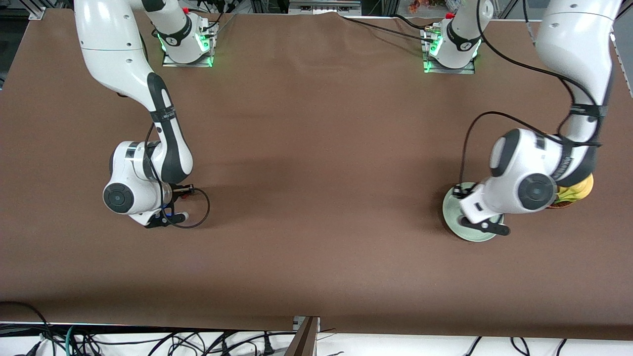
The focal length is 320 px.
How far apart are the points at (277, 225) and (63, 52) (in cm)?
111.2
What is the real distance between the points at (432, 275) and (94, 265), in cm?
106.3
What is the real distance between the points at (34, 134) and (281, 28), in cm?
99.2
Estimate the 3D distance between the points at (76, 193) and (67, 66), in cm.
53.5
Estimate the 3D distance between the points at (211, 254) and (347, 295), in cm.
44.5
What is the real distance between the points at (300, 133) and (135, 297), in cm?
74.5
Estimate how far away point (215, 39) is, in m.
1.294
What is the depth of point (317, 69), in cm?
123.8
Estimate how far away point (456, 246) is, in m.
1.034
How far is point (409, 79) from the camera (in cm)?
123.5
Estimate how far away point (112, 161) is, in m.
0.746
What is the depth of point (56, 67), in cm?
125.6
